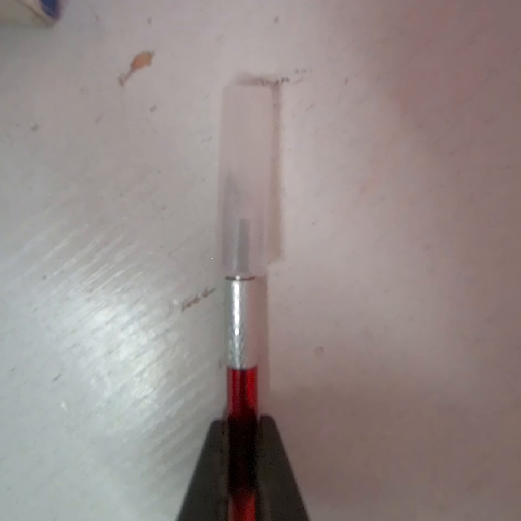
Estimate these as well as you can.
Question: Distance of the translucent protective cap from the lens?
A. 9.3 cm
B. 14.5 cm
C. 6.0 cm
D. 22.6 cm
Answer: A

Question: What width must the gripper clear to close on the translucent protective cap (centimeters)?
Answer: 1.3 cm

